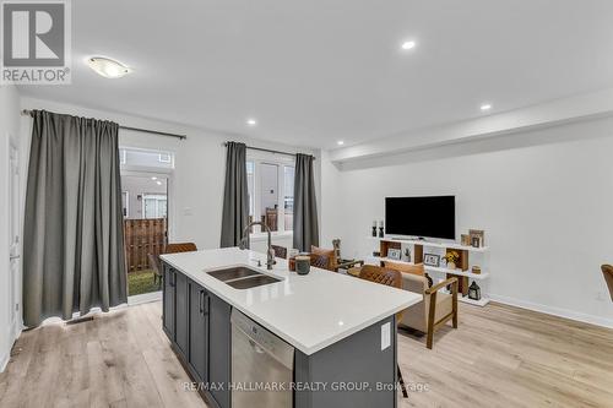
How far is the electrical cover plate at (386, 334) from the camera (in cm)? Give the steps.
Edges: (386, 322), (386, 349)
True size: about 14.6 cm
Size in pixels = 349 - 322 = 27 px
Focal length: about 280 px
Depth = focal length * true size / size in pixels = 280 * 14.6 / 27 = 151.4 cm
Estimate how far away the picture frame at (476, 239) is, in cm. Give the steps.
Edges: (476, 229), (476, 247)
True size: about 28.1 cm
Size in pixels = 247 - 229 = 18 px
Depth = focal length * true size / size in pixels = 280 * 28.1 / 18 = 437.1 cm
